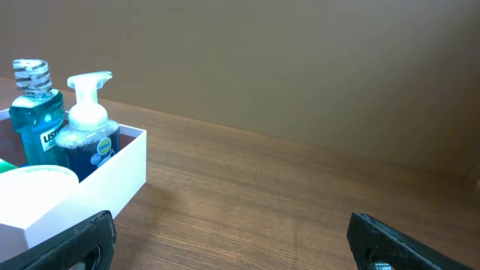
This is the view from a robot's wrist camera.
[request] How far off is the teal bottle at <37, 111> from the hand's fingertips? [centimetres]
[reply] roughly 30 cm
